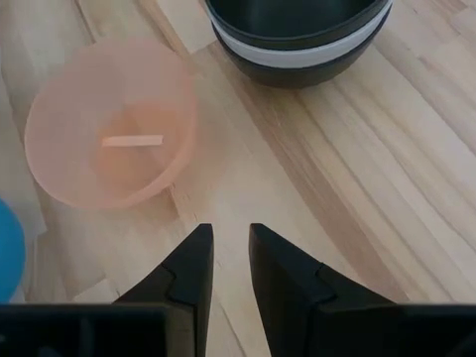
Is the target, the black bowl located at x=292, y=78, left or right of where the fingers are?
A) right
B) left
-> A) right
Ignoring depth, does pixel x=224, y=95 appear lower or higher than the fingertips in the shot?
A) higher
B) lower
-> A) higher
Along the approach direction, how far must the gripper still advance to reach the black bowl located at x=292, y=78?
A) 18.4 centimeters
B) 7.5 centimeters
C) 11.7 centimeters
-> A) 18.4 centimeters
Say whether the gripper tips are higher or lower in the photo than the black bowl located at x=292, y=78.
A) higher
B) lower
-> B) lower
